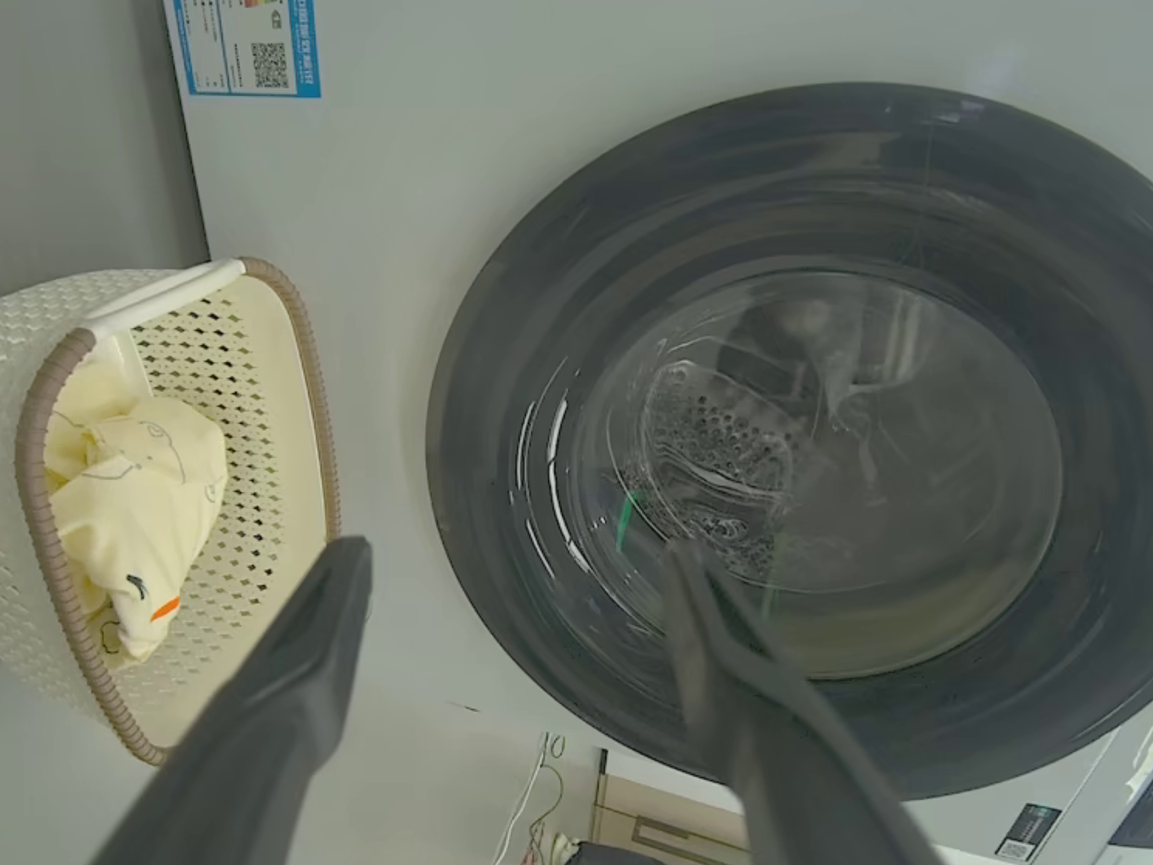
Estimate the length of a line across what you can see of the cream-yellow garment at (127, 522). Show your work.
Physical span ≈ 14.3 cm
Edge pixels: (95, 611), (173, 401)
Apparent span = √((173 - 95)² + (611 - 401)²) = 224 px
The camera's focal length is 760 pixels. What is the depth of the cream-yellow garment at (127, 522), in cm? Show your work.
Depth = focal length · physical span / apparent span = 760 · 14.3 / 224 = 48.5 cm
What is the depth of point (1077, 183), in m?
0.33
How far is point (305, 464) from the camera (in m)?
0.53
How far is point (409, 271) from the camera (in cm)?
47.5
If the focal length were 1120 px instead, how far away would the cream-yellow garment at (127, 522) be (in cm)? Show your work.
Depth = focal length · physical span / apparent span = 1120 · 14.3 / 224 = 71.5 cm
